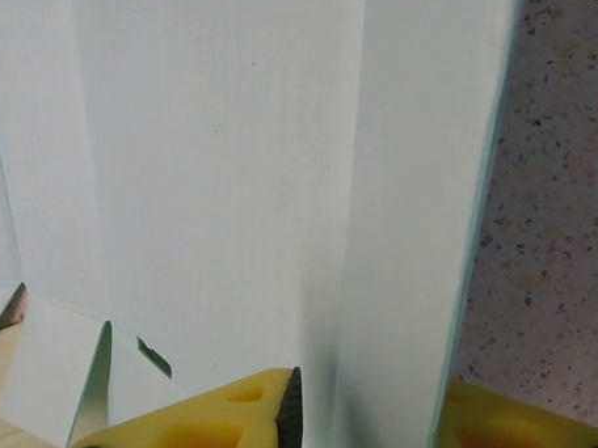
Prompt: Find the depth of the point at [24, 143]. [cm]
Response: Estimated at 18.2 centimeters.

Prompt: How far away does the point at [538, 296] sit from the point where this was shot? [cm]
Response: Its depth is about 18.3 centimeters.

Prompt: how far between the point at [24, 143] and the point at [538, 296]
[cm]
Response: ~19.1 centimeters

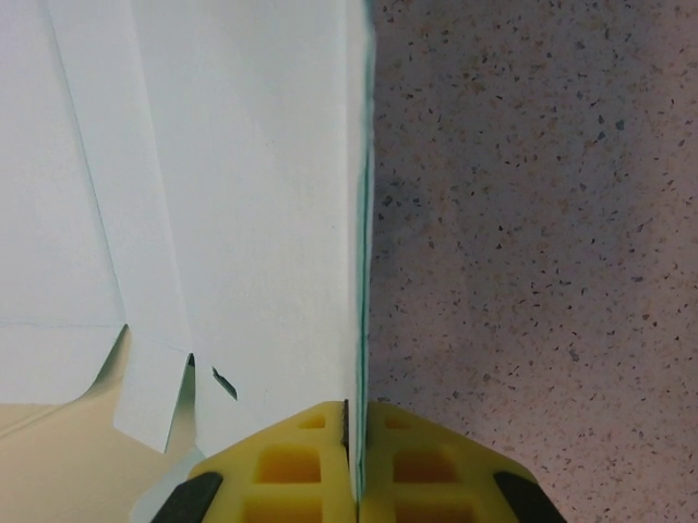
Prompt: Find the depth of the point at [642, 388]. [cm]
Response: Estimated at 21.4 centimeters.

Prompt: How far away does the point at [429, 253] sit from the point where this was shot? [cm]
Response: Its depth is about 19.6 centimeters.

Prompt: how far between the point at [111, 409] and the point at [578, 445]
[cm]
Response: ~23.2 centimeters

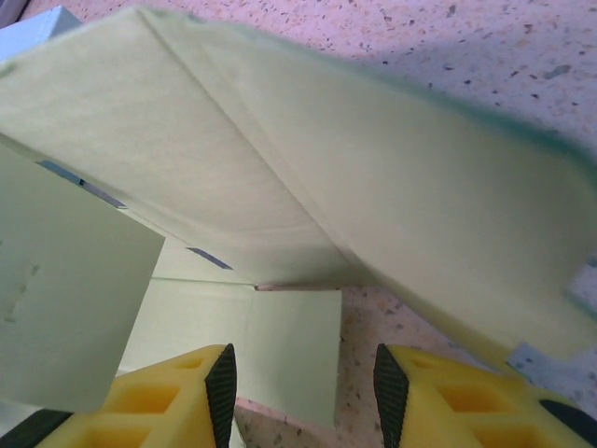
Prompt: Find the depth of the point at [305, 347]. [cm]
Response: Estimated at 11.7 centimeters.

Prompt: How far away does the point at [424, 433] sit from the point where this was shot? [cm]
Response: Its depth is about 6.0 centimeters.

Prompt: how far between the point at [352, 302] and the point at [567, 24]
[cm]
Response: ~11.4 centimeters

